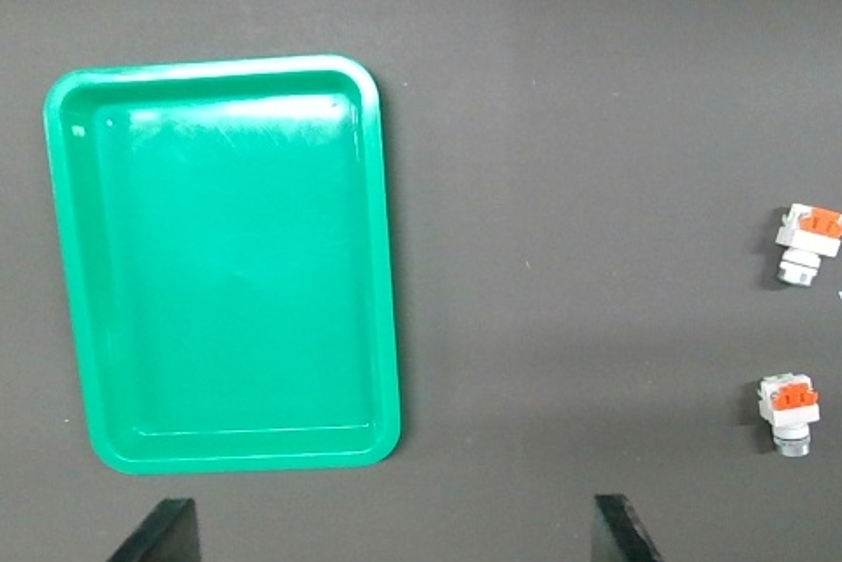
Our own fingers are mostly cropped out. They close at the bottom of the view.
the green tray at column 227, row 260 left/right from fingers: left: 16.9 cm
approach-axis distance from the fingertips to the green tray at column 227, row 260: 41.1 cm
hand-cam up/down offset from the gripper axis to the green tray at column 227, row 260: up: 4.7 cm
